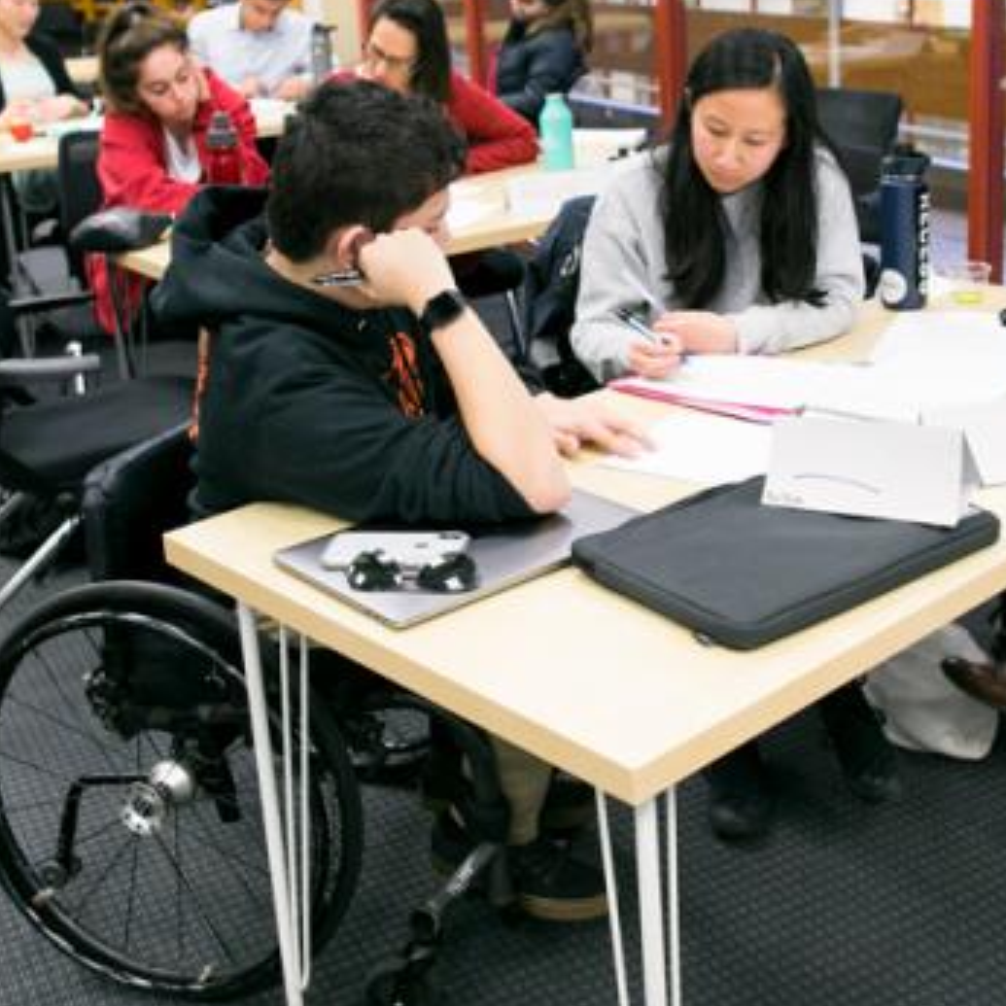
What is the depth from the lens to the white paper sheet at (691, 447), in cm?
177.9
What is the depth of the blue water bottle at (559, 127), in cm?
385.9
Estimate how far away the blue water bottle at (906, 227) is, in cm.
242.6
